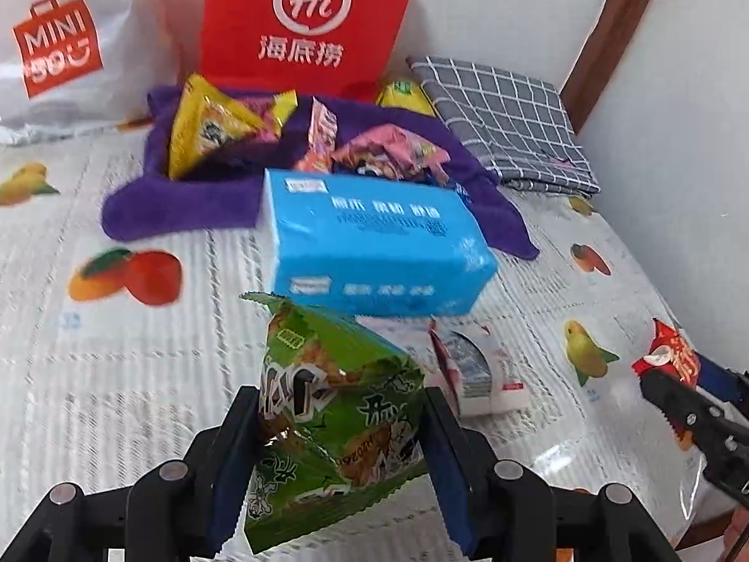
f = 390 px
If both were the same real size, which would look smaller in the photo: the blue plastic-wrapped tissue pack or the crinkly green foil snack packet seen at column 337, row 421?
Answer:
the blue plastic-wrapped tissue pack
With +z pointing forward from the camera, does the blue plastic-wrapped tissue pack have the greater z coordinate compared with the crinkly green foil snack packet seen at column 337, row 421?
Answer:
yes
